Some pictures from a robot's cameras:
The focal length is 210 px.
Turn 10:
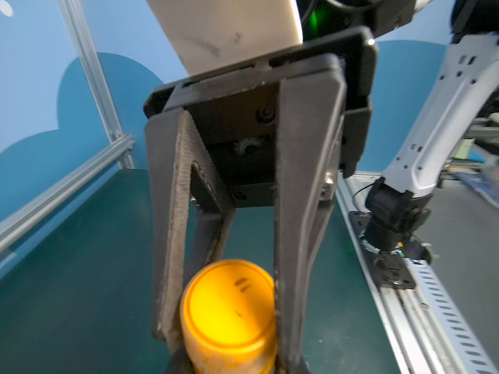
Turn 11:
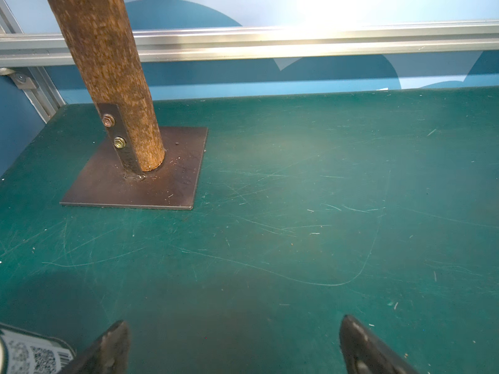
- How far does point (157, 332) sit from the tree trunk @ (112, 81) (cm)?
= 19
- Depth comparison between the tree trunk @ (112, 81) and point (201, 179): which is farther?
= point (201, 179)
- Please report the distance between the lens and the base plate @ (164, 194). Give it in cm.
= 22
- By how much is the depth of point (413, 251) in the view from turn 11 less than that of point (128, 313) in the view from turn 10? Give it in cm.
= 13
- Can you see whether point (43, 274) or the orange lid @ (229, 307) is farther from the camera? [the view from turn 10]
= point (43, 274)
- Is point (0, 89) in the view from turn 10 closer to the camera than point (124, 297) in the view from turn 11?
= No.
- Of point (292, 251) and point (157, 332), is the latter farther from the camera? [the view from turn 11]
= No.
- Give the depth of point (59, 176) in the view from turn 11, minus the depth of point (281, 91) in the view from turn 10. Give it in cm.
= 16
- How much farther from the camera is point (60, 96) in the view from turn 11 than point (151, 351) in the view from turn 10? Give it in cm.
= 6
